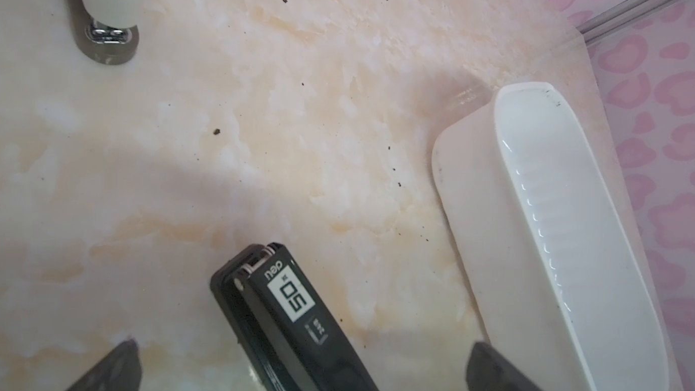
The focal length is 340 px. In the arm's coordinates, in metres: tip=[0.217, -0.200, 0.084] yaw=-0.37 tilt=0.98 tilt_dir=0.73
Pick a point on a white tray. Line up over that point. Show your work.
White tray: at (586, 293)
Going straight down, the gripper lands at: (202, 342)
Gap right in the image ≈ 0.350 m
Gap up in the image ≈ 0.021 m
Image right, in the arm's axes = (cos(yaw), sin(yaw)) = (cos(-0.37), sin(-0.37)) = (0.932, -0.362)
Image up, in the arm's axes = (-sin(yaw), cos(yaw)) = (0.362, 0.932)
Move = gap right × image right + gap up × image up = 0.350 × (0.932, -0.362) + 0.021 × (0.362, 0.932) = (0.334, -0.107) m
Goal = tip + move = (0.217, -0.200) + (0.334, -0.107) = (0.551, -0.307) m
Length of the move = √(0.334² + (-0.107)²) = 0.351 m
Lined up before moving (within 0.02 m)? 0.351 ≥ 0.02, so no
